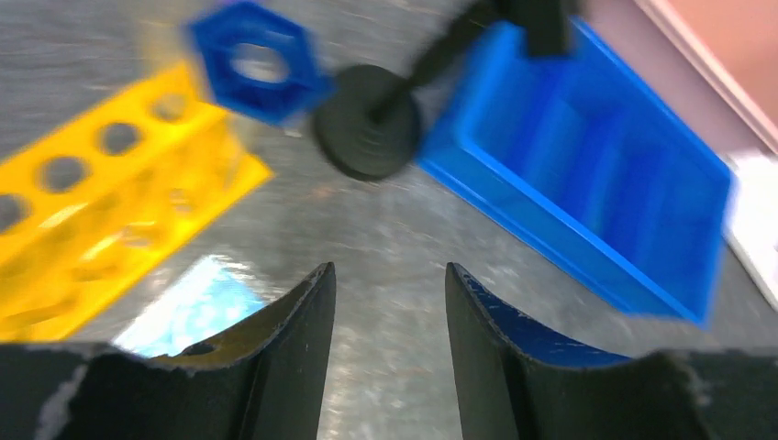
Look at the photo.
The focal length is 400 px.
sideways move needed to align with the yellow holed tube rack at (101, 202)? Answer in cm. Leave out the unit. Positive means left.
+15.6
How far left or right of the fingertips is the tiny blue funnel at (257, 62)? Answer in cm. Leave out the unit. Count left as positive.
+5.4
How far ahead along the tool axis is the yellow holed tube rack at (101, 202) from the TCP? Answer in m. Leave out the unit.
0.063
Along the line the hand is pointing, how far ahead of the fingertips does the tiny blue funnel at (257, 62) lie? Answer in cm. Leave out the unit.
7.3
